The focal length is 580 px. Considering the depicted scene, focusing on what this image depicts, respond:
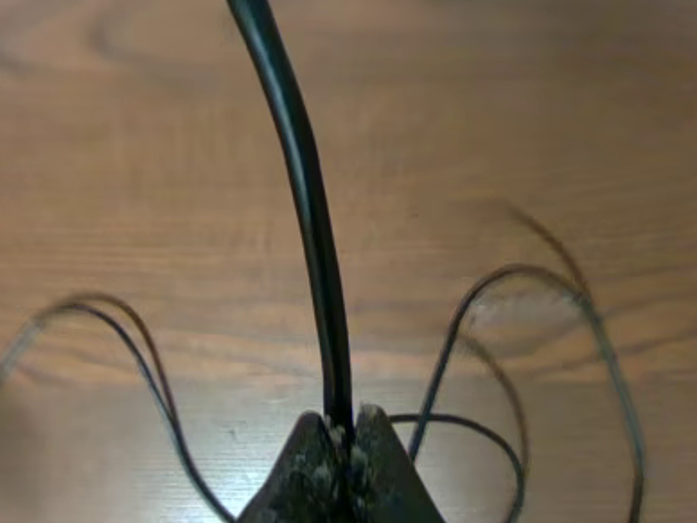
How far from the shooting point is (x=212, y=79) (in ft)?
1.307

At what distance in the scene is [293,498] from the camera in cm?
7.1

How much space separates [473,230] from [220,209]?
16.9 cm

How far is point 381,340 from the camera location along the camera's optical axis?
0.379 metres

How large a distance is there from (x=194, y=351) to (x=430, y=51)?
255 millimetres

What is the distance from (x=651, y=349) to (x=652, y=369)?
12 mm

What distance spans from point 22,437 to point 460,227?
0.335 meters

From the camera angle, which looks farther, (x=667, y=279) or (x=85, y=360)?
(x=85, y=360)

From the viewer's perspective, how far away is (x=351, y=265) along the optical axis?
38.4 centimetres

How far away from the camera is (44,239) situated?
0.405 meters

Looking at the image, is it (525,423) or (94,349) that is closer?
(525,423)

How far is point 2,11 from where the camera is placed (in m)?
0.416

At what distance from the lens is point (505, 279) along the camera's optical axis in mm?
375

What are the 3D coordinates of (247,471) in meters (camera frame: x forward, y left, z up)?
(0.384, 0.067, -0.139)

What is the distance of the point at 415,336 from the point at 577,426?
0.113m

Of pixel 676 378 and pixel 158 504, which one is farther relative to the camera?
pixel 158 504

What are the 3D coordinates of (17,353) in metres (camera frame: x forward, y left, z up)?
(0.403, 0.235, -0.065)

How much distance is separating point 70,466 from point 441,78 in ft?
1.195

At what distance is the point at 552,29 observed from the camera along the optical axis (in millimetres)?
379

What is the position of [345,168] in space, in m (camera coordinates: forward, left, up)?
(0.387, 0.002, 0.062)

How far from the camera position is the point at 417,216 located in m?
0.381
